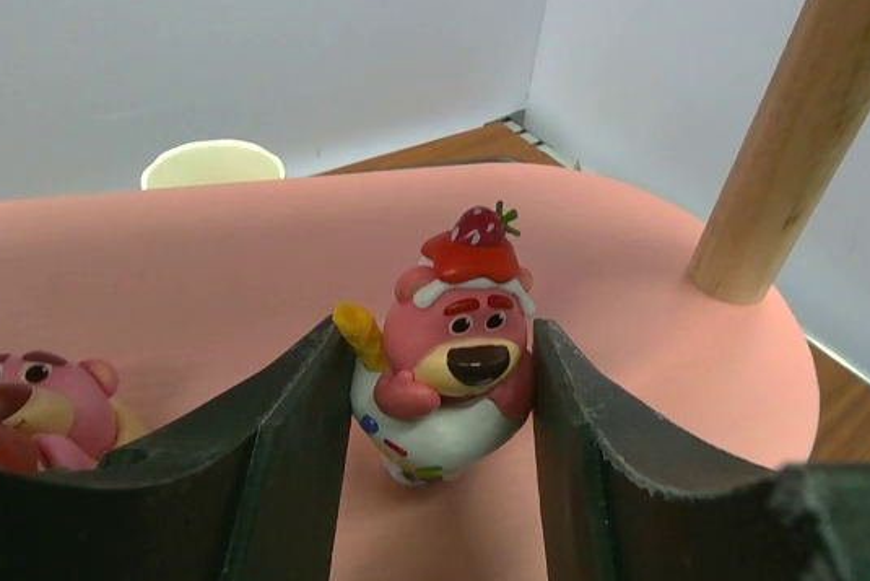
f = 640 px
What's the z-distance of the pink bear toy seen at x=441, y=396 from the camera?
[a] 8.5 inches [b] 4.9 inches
[b] 4.9 inches
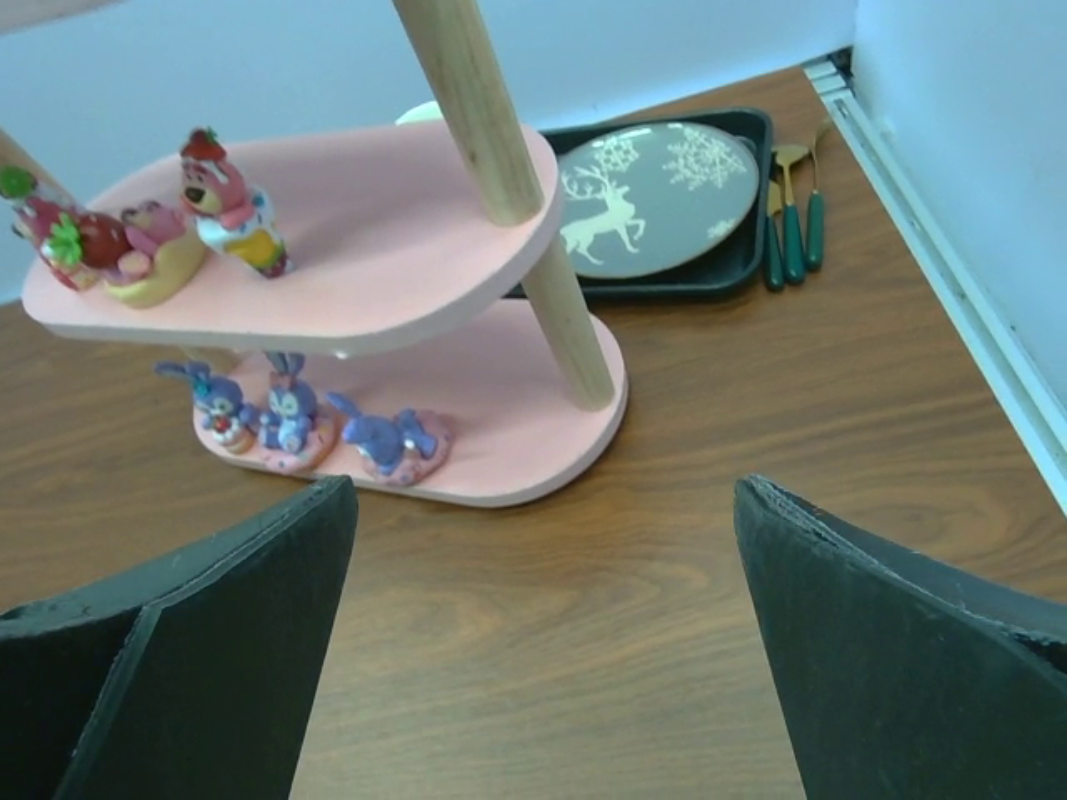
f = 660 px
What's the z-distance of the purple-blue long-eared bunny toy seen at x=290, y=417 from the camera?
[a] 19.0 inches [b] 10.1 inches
[a] 19.0 inches
